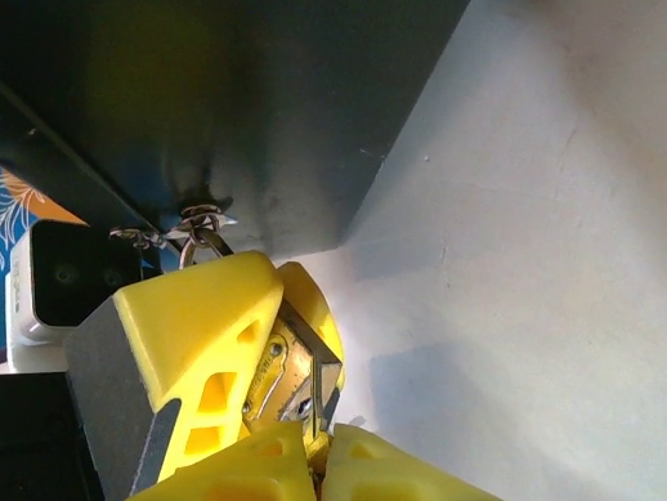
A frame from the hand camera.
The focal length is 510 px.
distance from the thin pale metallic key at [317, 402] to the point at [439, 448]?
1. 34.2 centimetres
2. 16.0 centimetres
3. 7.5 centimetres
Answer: 3.
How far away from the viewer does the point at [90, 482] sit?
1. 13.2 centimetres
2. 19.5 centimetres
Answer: 1.
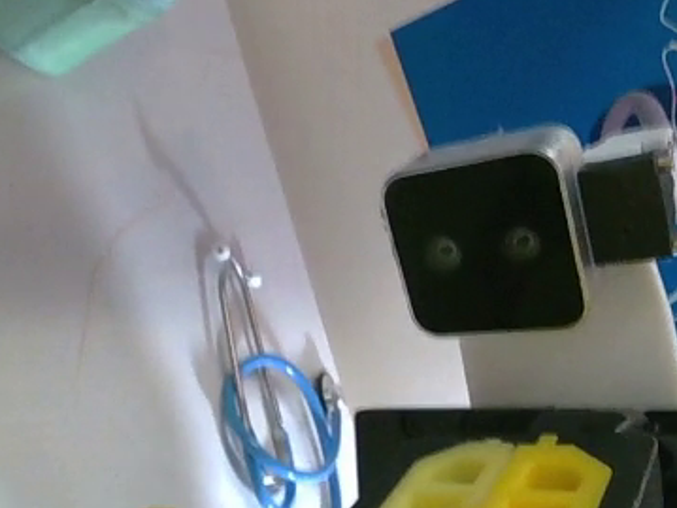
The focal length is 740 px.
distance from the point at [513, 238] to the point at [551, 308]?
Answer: 1.8 centimetres
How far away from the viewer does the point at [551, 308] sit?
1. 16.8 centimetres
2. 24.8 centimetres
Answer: 1.
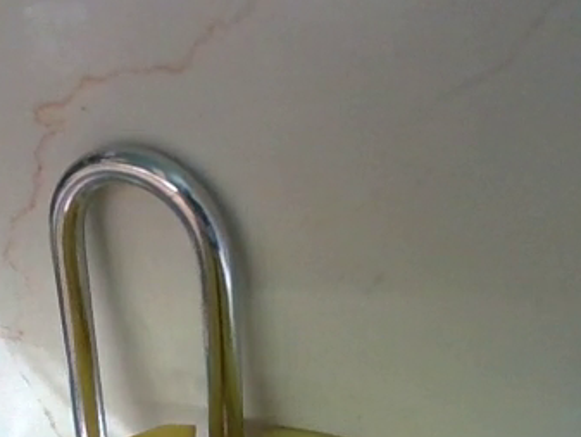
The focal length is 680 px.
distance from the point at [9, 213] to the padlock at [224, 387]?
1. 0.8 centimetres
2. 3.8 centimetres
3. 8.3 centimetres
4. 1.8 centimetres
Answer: 2.
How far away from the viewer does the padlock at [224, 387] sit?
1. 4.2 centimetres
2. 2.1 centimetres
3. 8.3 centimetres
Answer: 3.
